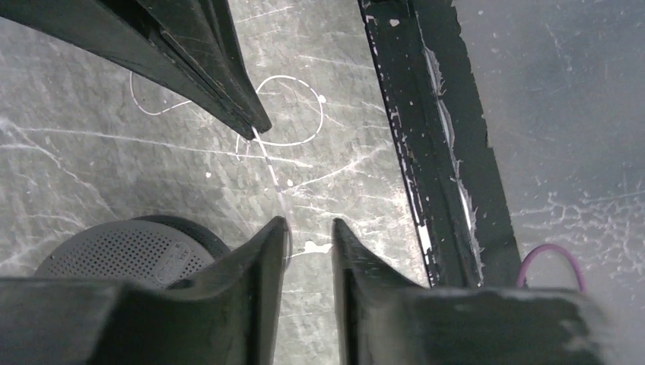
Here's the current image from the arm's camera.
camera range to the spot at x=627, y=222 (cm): 42.2
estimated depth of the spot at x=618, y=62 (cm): 42.5
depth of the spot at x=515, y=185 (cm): 40.9
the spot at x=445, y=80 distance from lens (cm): 40.1
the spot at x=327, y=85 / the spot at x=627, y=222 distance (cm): 42.5
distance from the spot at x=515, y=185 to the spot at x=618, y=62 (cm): 21.7
